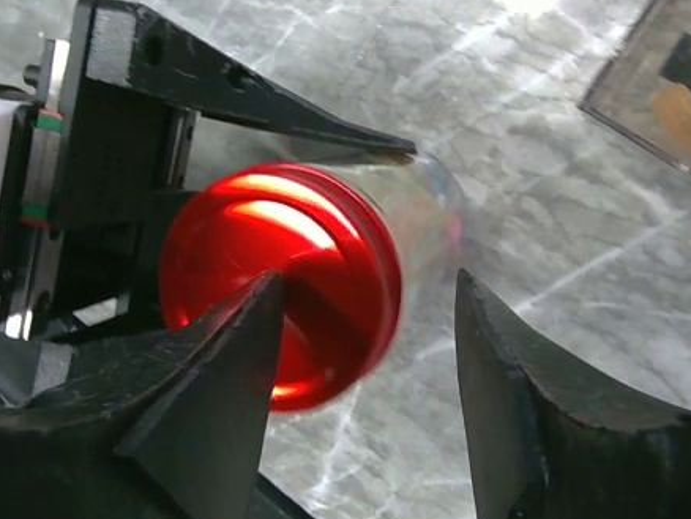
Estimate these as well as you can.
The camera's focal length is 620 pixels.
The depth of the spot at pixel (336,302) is 15.4cm.
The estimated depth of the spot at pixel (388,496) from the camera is 30.4cm.
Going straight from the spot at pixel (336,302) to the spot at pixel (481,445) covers 6.0cm.
